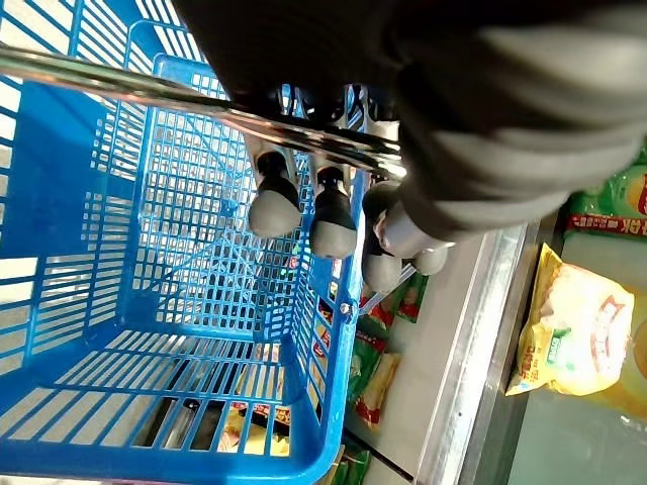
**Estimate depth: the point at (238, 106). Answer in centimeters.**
Around 9.6 cm.

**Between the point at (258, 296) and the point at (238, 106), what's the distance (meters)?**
Somewhere around 0.366 m.

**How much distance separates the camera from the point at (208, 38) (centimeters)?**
Approximately 7.3 cm.

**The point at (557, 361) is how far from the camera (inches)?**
It's roughly 20.4 in from the lens.

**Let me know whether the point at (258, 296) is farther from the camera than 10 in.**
yep

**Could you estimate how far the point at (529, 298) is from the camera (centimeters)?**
I'd say 54.5 cm.

